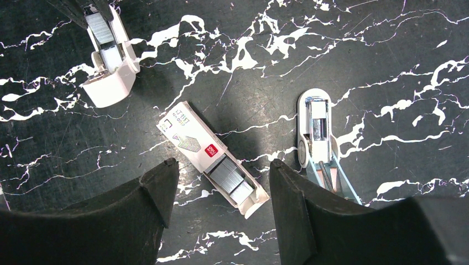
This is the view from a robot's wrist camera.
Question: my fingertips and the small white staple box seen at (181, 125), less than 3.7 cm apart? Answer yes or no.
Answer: no

